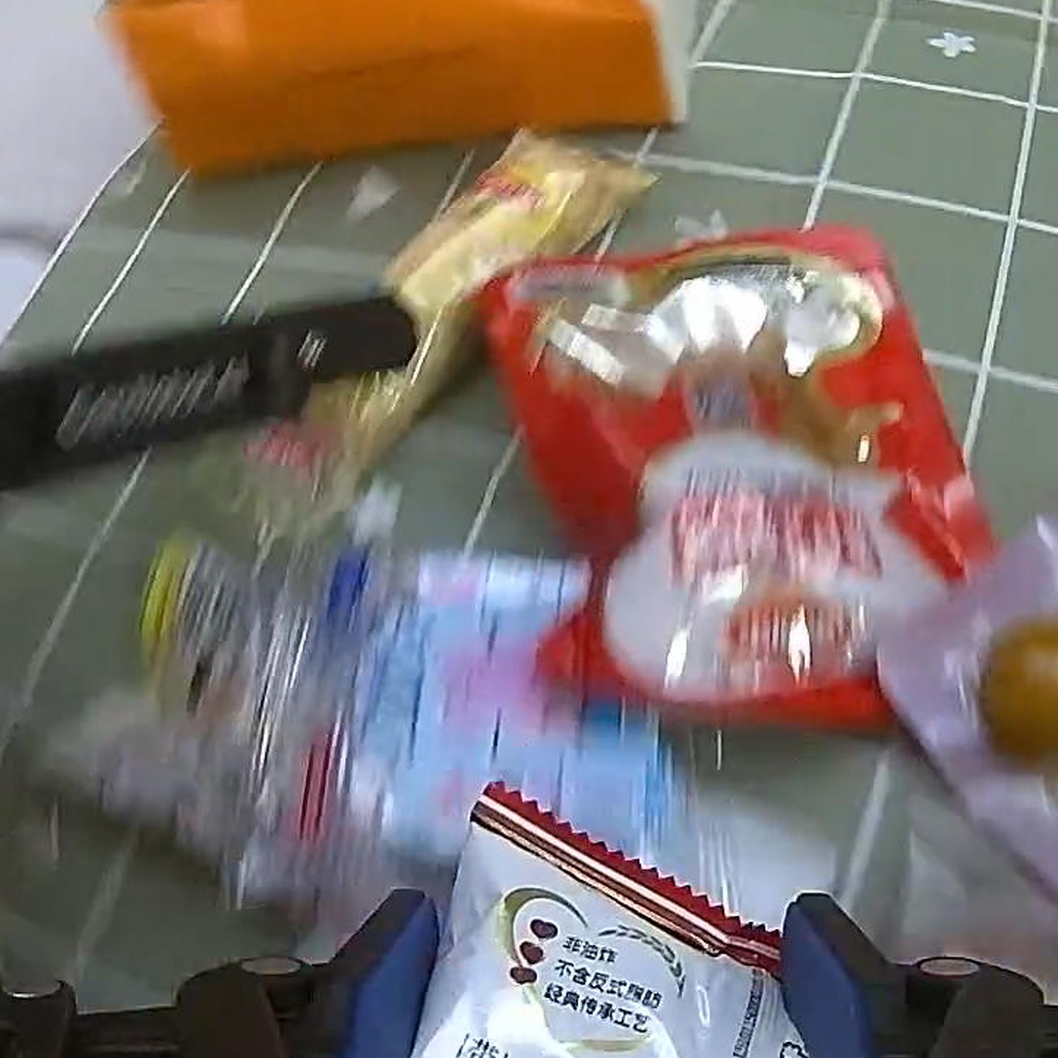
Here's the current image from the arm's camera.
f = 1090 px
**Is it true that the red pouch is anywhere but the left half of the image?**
yes

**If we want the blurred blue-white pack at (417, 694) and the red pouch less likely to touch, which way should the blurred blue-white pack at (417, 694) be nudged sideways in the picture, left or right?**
left

